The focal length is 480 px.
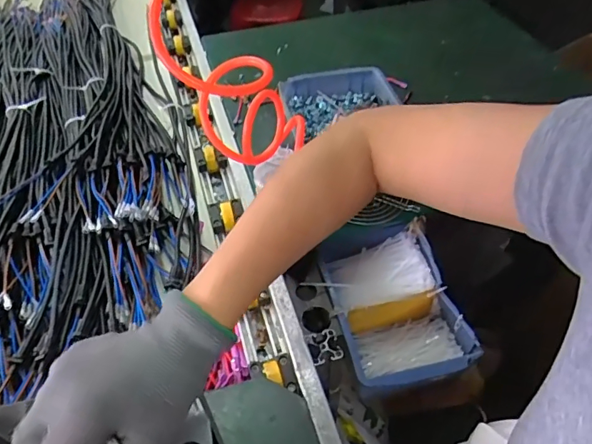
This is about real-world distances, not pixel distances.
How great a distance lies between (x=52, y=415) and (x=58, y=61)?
1067mm

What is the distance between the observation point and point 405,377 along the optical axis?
0.592 m

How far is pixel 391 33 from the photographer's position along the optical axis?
101.0cm

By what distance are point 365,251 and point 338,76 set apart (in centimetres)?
30.6

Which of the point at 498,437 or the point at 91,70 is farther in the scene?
the point at 91,70

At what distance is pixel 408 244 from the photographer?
0.724 m

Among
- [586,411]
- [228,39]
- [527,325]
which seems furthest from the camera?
[527,325]

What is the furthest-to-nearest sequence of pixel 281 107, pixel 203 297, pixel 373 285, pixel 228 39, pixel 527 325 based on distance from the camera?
1. pixel 527 325
2. pixel 228 39
3. pixel 373 285
4. pixel 281 107
5. pixel 203 297

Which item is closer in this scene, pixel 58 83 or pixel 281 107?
pixel 281 107

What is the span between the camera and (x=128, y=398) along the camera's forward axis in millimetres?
283

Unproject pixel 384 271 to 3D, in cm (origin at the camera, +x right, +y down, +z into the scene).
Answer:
(13.3, 7.4, 71.5)

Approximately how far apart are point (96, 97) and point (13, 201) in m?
0.325

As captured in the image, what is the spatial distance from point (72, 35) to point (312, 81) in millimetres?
756

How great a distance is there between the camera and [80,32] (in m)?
1.221

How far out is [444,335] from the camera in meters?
0.677

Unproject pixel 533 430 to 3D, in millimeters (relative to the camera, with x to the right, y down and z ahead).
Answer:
(141, 124, 284)

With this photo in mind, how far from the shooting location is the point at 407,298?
0.661 meters

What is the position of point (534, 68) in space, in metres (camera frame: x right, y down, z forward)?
(0.505, -0.326, 1.010)

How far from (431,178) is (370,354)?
397 mm

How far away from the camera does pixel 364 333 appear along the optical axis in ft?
2.269

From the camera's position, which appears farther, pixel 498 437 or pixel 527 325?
pixel 527 325

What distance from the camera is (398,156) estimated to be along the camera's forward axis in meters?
0.348

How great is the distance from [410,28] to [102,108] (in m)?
0.677
